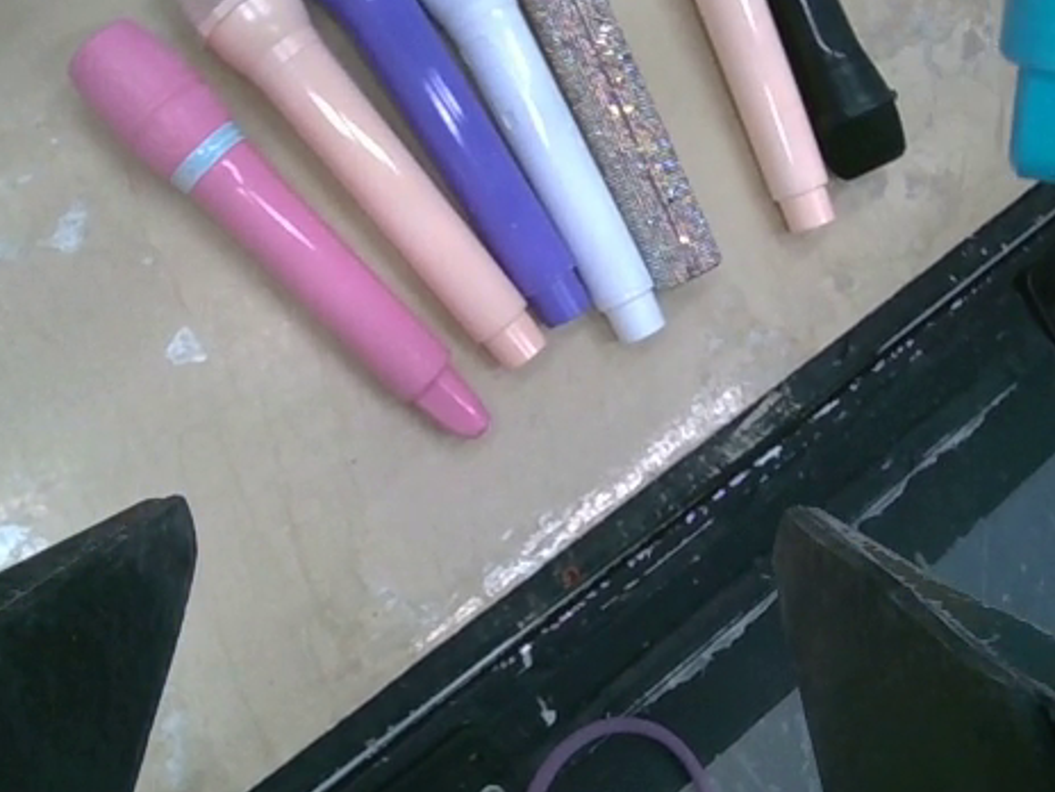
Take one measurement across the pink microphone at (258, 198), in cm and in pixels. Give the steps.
Physical size ≈ 22.6 cm
Endpoints: (89, 40), (483, 408)
Size in the image = sqrt((483 - 89)^2 + (408 - 40)^2) = 539 px
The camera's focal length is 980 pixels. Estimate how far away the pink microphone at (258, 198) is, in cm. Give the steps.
Depth = focal length * physical size / size in the image = 980 * 22.6 / 539 = 41.1 cm
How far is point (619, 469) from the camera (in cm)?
50.3
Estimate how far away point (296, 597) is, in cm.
44.4
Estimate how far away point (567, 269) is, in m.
0.474
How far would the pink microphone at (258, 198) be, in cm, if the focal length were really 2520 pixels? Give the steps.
Depth = focal length * physical size / size in the image = 2520 * 22.6 / 539 = 105.7 cm
